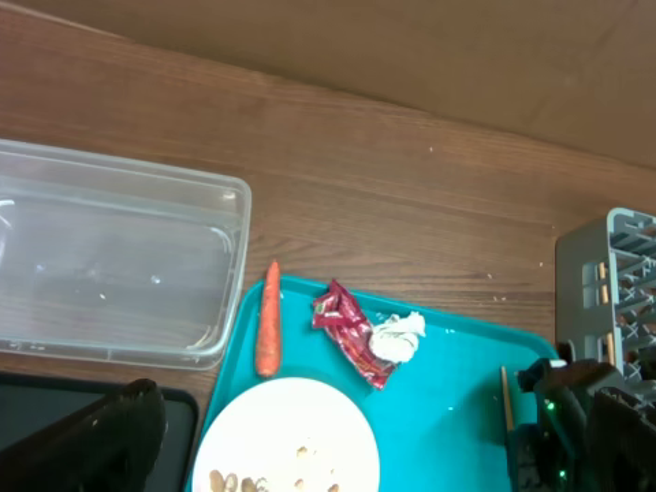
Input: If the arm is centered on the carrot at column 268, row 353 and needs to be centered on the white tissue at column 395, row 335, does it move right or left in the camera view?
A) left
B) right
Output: B
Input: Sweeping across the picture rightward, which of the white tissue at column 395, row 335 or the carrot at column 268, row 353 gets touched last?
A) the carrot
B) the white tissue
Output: B
